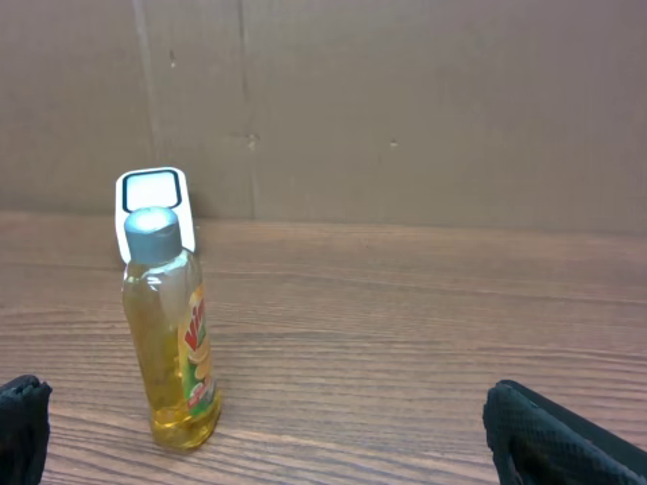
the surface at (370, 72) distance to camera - 0.548 m.
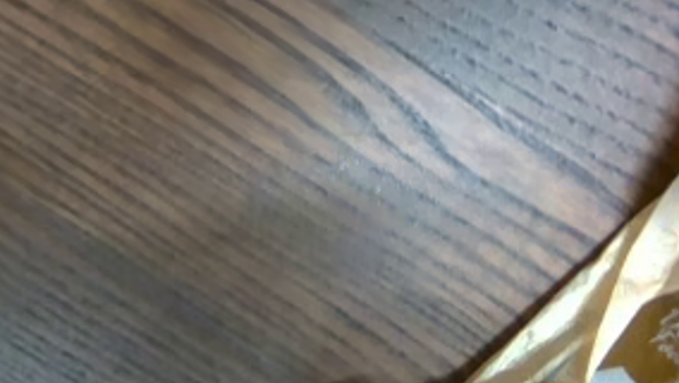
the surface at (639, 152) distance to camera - 0.196 m.
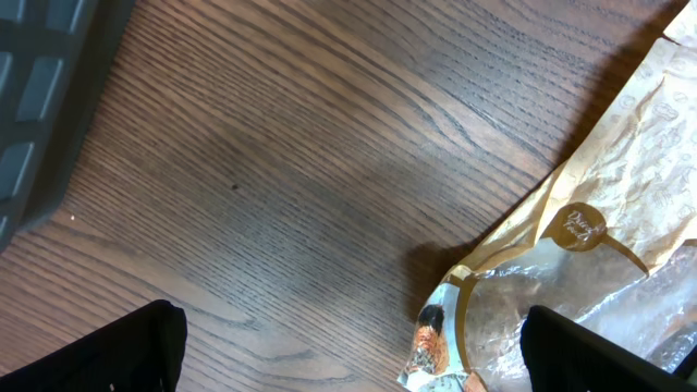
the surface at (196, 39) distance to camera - 0.176 m.
